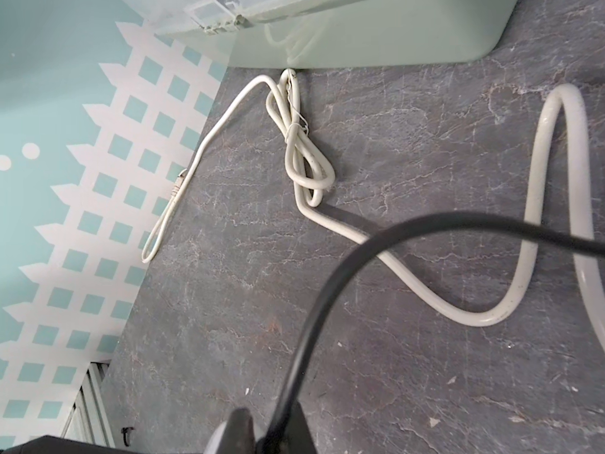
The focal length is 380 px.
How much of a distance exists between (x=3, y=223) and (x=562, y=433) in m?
0.618

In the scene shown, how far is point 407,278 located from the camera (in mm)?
249

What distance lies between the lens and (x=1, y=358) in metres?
0.516

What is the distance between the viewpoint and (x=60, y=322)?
1.827 ft

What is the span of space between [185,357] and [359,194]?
0.263 meters

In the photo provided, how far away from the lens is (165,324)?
466mm

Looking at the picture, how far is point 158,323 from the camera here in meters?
0.479

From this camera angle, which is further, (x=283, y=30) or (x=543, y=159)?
(x=283, y=30)

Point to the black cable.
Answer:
(322,303)

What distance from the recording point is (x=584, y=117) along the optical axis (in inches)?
7.22

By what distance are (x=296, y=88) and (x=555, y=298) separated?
280 millimetres

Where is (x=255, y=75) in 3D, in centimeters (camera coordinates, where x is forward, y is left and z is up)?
(48.9, 6.4, 18.6)

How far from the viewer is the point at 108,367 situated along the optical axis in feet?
1.996

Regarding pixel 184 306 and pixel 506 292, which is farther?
pixel 184 306

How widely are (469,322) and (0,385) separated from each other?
0.656 metres

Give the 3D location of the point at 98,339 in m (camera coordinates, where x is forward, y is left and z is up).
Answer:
(0.602, 0.349, -0.179)

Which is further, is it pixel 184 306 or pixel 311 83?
pixel 184 306

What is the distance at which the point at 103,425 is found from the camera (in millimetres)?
503
